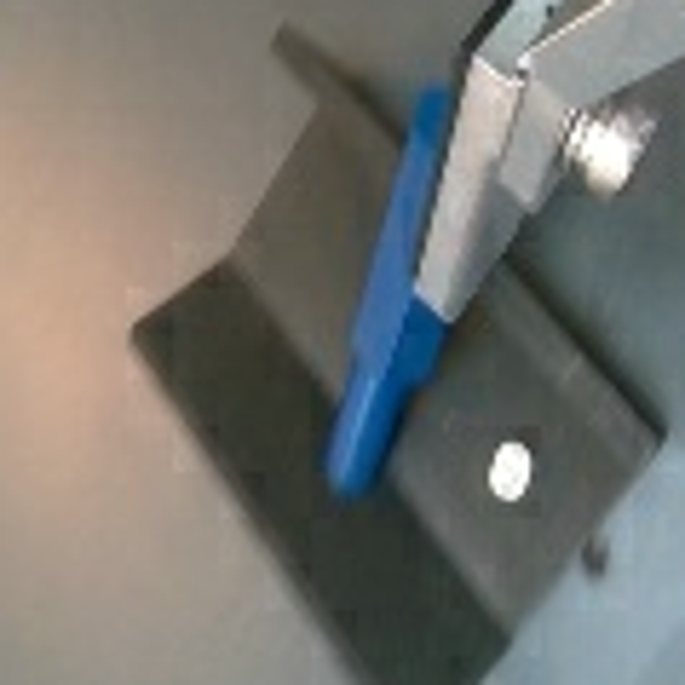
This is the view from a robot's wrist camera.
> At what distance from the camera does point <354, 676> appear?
around 0.241 metres
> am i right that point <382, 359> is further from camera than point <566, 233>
no
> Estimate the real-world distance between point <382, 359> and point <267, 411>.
around 0.057 metres
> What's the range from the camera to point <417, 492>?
around 0.266 metres
